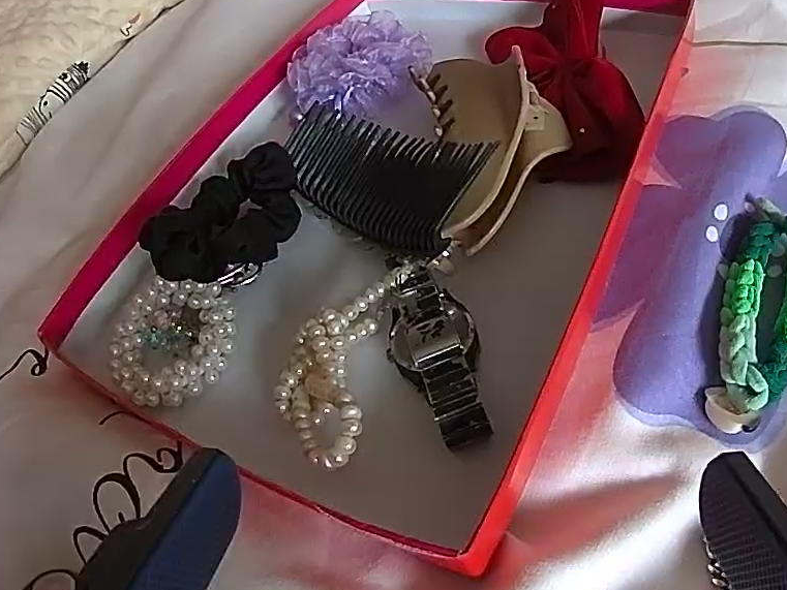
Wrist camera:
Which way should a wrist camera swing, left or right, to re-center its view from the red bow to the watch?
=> left
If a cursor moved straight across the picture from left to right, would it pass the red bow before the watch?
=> no
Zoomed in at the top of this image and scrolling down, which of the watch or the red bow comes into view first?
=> the red bow
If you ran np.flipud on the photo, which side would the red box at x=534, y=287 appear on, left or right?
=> right
